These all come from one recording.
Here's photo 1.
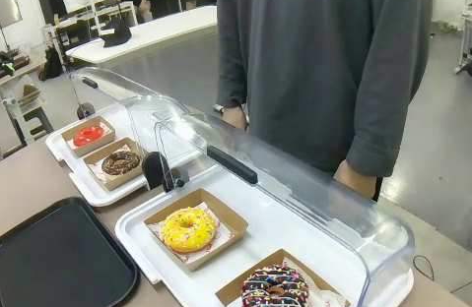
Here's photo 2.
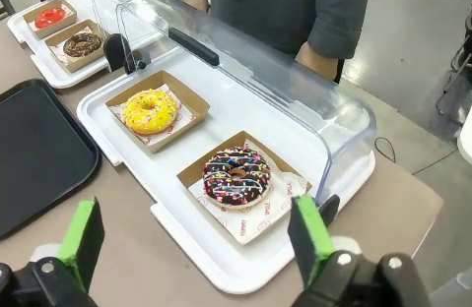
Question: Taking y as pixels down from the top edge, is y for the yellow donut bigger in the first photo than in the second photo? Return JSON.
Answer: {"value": "yes"}

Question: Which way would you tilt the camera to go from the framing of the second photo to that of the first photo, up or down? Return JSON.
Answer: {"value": "up"}

